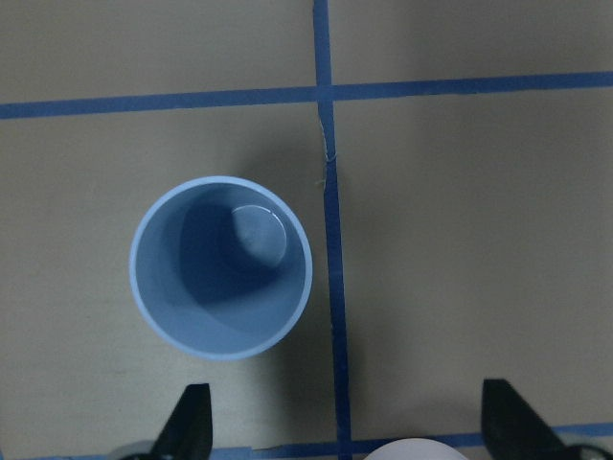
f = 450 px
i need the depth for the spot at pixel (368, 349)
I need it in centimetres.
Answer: Approx. 31.4cm
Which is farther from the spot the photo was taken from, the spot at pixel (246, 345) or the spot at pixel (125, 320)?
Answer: The spot at pixel (125, 320)
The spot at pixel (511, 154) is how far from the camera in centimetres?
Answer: Approx. 29.8cm
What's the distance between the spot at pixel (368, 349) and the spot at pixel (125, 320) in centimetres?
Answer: Approx. 17.0cm
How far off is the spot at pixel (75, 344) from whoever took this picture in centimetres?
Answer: Approx. 31.2cm
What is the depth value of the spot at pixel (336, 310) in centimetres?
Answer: Approx. 31.1cm
